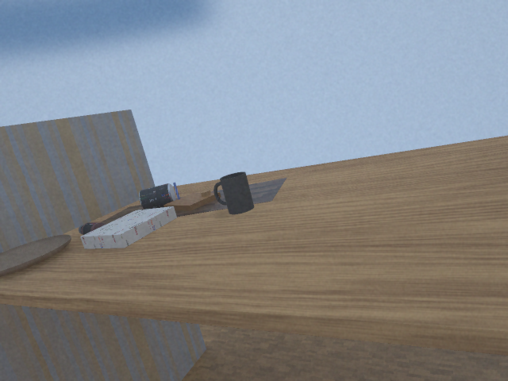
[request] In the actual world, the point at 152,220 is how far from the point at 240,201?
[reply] 25 cm
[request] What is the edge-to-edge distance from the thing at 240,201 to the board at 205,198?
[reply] 14 cm
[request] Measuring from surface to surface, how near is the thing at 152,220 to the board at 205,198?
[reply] 6 cm
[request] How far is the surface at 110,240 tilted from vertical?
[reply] 0 degrees
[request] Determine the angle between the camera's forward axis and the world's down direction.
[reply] 78 degrees
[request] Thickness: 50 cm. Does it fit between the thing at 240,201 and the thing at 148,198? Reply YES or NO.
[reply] NO
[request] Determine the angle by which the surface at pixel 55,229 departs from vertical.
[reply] 0 degrees
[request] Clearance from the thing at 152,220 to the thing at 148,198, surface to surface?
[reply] 11 cm
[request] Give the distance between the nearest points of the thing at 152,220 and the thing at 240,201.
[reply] 14 cm
